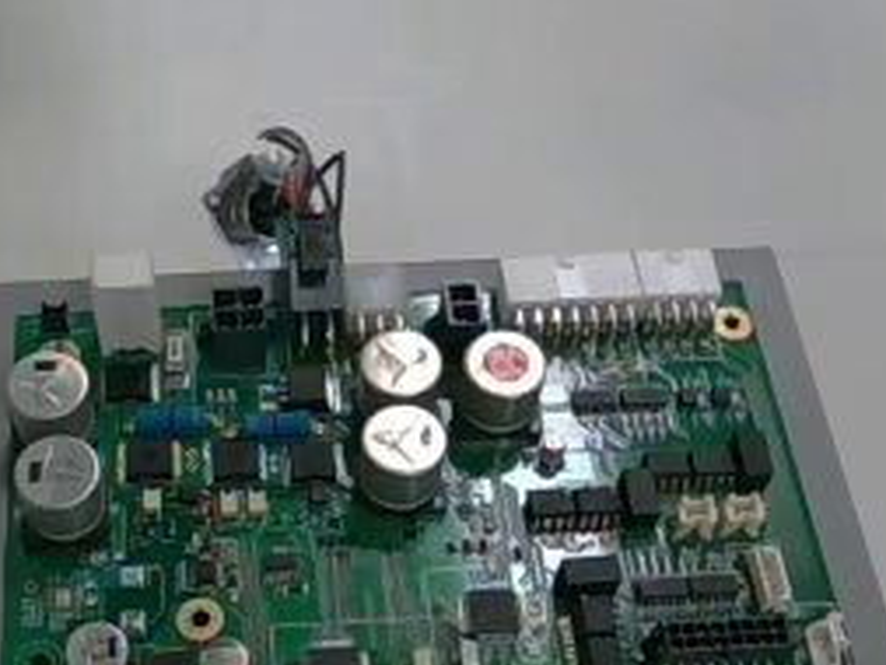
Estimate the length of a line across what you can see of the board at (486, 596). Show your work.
True size ≈ 16.8 cm
Endpoints: (5, 613), (827, 584)
Size in the image = √((827 − 5)² + (613 − 584)²) = 823 px
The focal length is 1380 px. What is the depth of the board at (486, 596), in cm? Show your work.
Depth = focal length × true size / size in the image = 1380 × 16.8 / 823 = 28.2 cm
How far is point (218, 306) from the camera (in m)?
0.31
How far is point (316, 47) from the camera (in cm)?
57.7
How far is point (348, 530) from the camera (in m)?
0.29
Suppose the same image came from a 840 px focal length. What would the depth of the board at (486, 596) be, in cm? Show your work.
Depth = focal length × true size / size in the image = 840 × 16.8 / 823 = 17.1 cm
